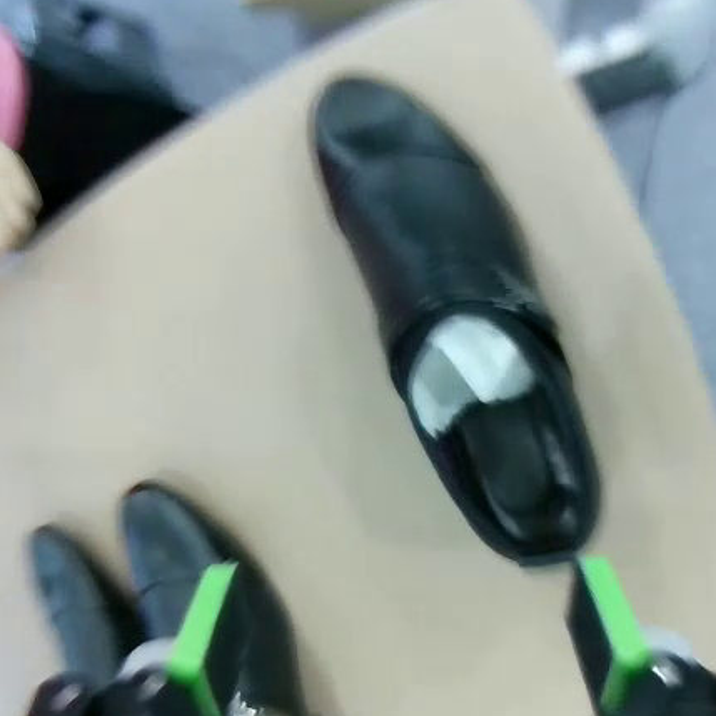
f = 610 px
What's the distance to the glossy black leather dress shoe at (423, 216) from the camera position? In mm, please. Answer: 270 millimeters.
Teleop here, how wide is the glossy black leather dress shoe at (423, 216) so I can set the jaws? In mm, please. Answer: 70 millimeters.
